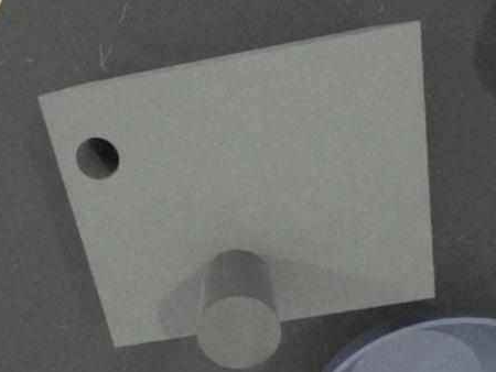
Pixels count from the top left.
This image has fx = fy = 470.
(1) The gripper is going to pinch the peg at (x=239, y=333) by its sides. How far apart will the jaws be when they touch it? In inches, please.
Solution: 1.3 inches.
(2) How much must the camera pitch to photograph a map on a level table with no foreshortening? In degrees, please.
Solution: 17°.
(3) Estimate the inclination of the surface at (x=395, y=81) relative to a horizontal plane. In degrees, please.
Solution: 0°.
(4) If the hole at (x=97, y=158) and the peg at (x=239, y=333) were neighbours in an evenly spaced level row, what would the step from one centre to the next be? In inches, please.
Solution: 3.3 inches.
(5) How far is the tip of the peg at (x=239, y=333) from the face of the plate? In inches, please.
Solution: 1.7 inches.
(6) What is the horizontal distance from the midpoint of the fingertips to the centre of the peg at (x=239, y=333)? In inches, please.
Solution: 0.7 inches.
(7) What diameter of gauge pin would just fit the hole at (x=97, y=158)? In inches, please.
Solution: 0.7 inches.
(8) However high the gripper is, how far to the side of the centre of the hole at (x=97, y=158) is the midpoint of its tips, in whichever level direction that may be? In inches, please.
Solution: 2.7 inches.
